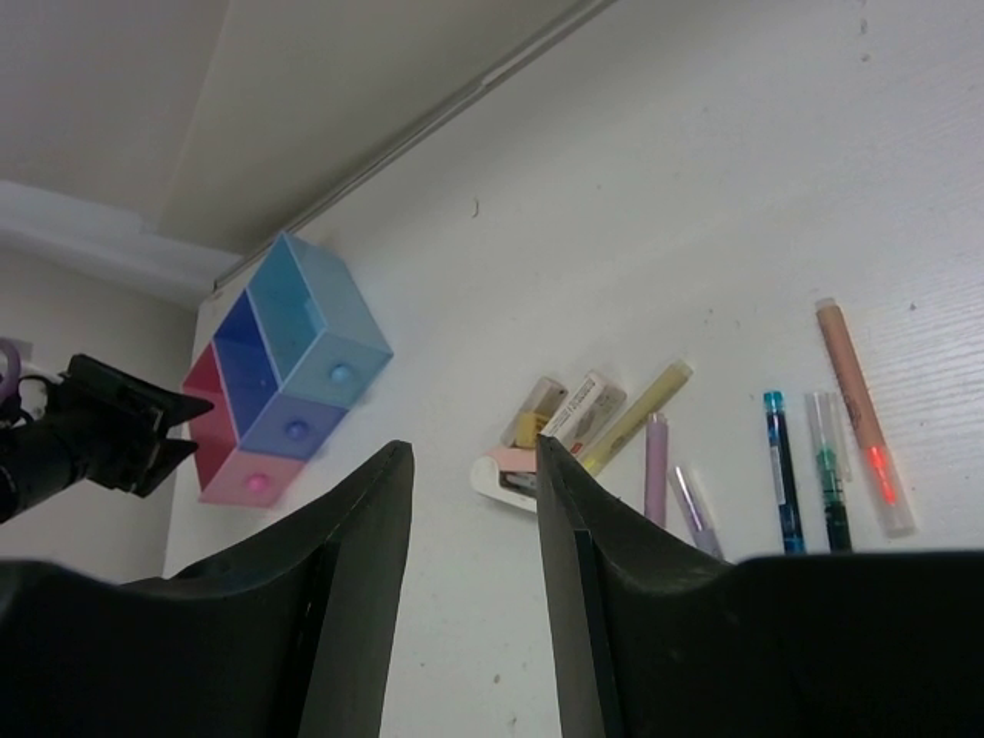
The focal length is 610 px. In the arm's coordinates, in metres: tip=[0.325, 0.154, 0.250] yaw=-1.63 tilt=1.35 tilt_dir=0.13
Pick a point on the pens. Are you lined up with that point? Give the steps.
Pens: pixel (783, 469)
Where the gripper would land if lowered straight down: (777, 543)
Error right in the image: about 0.012 m
Error up in the image: about 0.035 m
Image right, in the arm's axes = (cos(yaw), sin(yaw)) = (cos(-1.63), sin(-1.63)) = (-0.059, -0.998)
Image up, in the arm's axes = (-sin(yaw), cos(yaw)) = (0.998, -0.059)
Move = error right * image right + error up * image up = 0.012 * (-0.059, -0.998) + 0.035 * (0.998, -0.059) = (0.034, -0.014) m
Goal = tip + move = (0.325, 0.154) + (0.034, -0.014) = (0.359, 0.140) m
Distance to move = sqrt(0.034^2 + (-0.014)^2) = 0.037 m
Lined up (within 0.02 m)? 0.037 >= 0.02, so no
